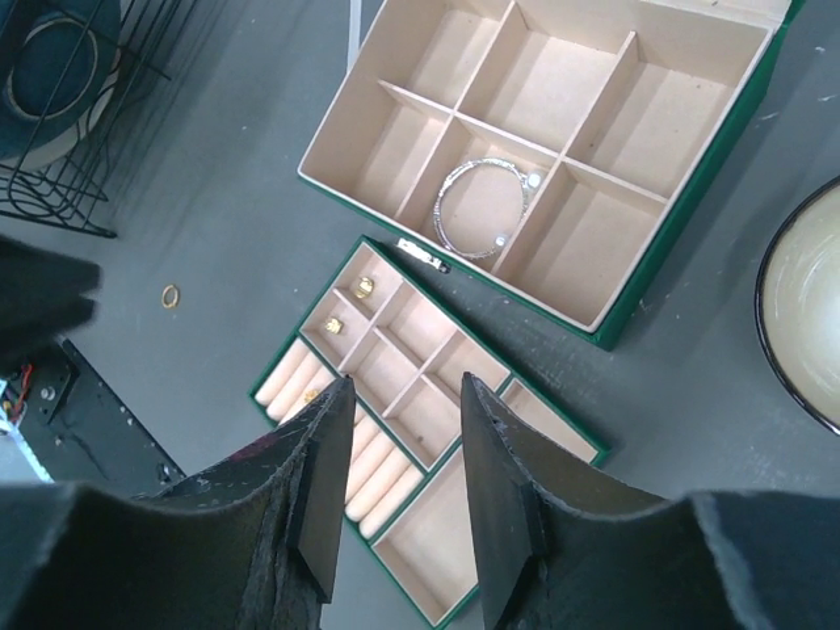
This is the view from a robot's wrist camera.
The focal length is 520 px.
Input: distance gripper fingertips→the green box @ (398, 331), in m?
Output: 0.22 m
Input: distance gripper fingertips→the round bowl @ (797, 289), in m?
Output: 0.20 m
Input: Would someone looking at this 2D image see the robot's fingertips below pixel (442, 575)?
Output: no
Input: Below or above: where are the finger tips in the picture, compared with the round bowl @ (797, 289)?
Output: below
